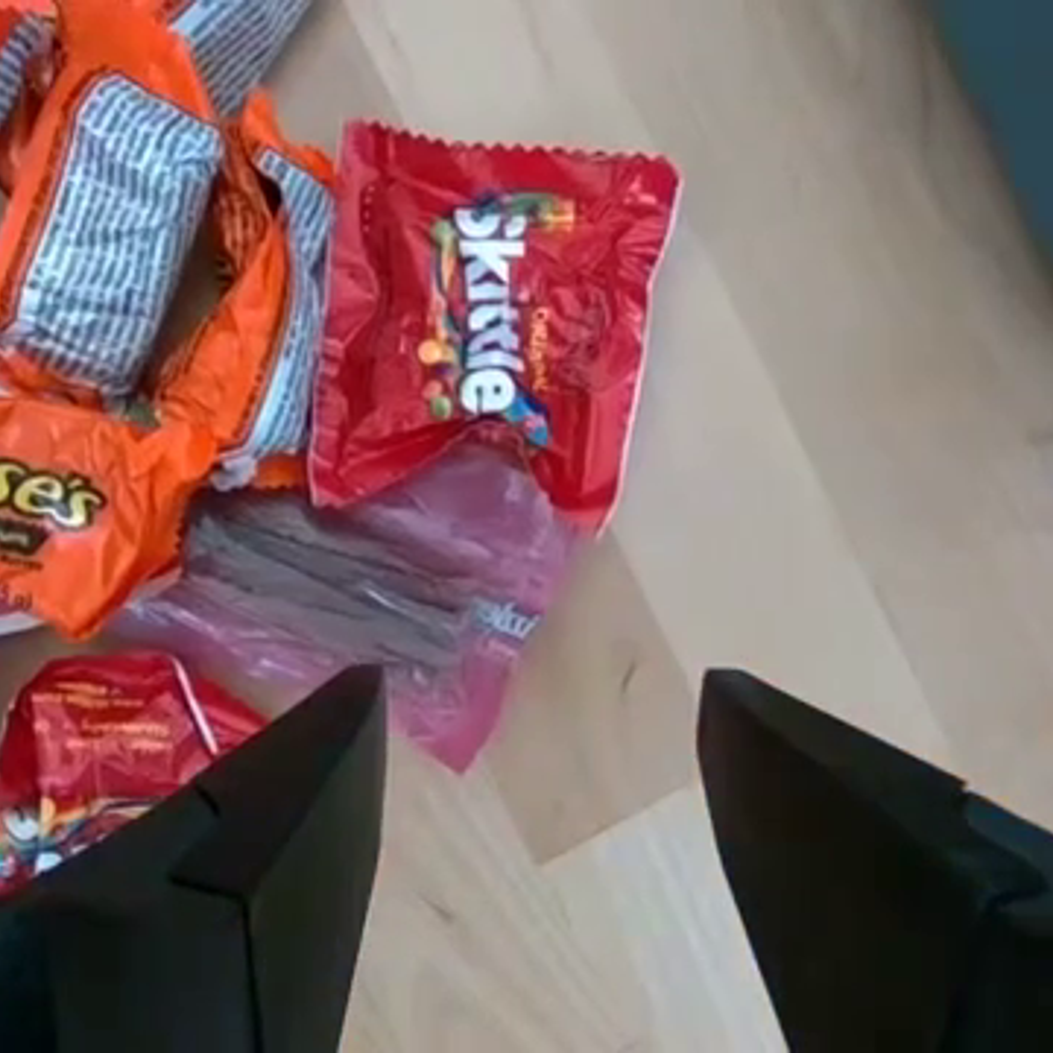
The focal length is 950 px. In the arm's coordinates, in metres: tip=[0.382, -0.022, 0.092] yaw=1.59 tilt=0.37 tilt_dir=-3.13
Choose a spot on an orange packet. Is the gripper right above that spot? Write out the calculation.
Orange packet: at (16, 487)
Where the gripper would land: (508, 625)
Gap right in the picture: about -0.089 m
Gap up in the picture: about 0.028 m
Picture right, in the arm's axes = (cos(yaw), sin(yaw)) = (cos(1.59), sin(1.59)) = (-0.019, 1.000)
Picture up, in the arm's axes = (-sin(yaw), cos(yaw)) = (-1.000, -0.019)
Move = gap right * picture right + gap up * picture up = -0.089 * (-0.019, 1.000) + 0.028 * (-1.000, -0.019) = (-0.026, -0.090) m
Goal = tip + move = (0.382, -0.022) + (-0.026, -0.090) = (0.356, -0.112) m
Length of the move = sqrt((-0.026)^2 + (-0.090)^2) = 0.094 m
Lined up (within 0.02 m)? 0.094 >= 0.02, so no
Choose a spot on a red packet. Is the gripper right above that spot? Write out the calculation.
Red packet: at (118, 726)
Where the gripper would land: (508, 625)
Gap right in the picture: about -0.077 m
Gap up in the picture: about -0.019 m
Picture right, in the arm's axes = (cos(yaw), sin(yaw)) = (cos(1.59), sin(1.59)) = (-0.019, 1.000)
Picture up, in the arm's axes = (-sin(yaw), cos(yaw)) = (-1.000, -0.019)
Move = gap right * picture right + gap up * picture up = -0.077 * (-0.019, 1.000) + (-0.019) * (-1.000, -0.019) = (0.020, -0.077) m
Goal = tip + move = (0.382, -0.022) + (0.020, -0.077) = (0.402, -0.099) m
Length of the move = sqrt(0.020^2 + (-0.077)^2) = 0.080 m
Lined up (within 0.02 m)? 0.080 >= 0.02, so no
